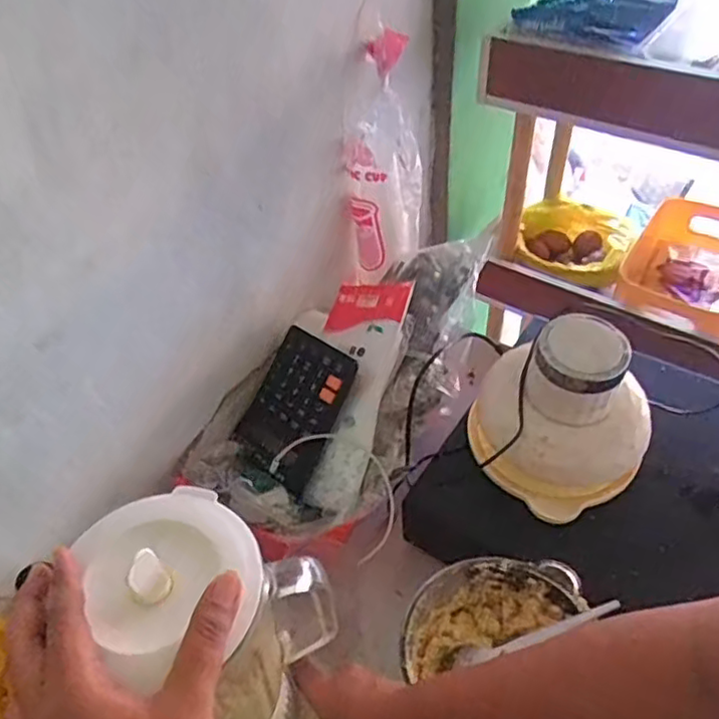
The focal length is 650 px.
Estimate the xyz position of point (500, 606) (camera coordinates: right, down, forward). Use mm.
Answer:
(136, 237, 623)

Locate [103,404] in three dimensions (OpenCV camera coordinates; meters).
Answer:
(-0.236, 0.041, 0.598)

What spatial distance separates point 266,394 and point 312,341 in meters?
0.084

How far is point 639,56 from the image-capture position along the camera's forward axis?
0.703 m

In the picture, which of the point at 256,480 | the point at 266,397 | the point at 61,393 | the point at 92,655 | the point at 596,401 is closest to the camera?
the point at 92,655

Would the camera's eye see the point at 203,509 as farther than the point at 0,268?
No

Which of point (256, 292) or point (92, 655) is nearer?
point (92, 655)

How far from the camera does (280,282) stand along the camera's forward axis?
0.754 m

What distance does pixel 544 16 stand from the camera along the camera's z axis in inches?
29.01

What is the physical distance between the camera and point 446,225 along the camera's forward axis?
1118mm

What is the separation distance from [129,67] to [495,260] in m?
0.618

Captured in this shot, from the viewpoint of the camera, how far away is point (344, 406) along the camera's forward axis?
0.697 metres

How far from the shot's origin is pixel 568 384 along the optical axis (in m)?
0.603

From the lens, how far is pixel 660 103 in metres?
0.679

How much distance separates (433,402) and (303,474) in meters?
0.166

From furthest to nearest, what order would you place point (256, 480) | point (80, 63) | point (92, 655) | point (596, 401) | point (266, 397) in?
point (266, 397)
point (256, 480)
point (596, 401)
point (80, 63)
point (92, 655)

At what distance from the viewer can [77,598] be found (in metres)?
0.337

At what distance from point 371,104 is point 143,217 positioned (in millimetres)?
330

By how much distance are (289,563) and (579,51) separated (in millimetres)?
632

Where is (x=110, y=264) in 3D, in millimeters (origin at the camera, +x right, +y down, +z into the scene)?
(-205, -78, 535)

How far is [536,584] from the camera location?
622mm

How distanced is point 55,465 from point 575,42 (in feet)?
2.255

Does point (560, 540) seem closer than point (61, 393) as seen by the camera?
No
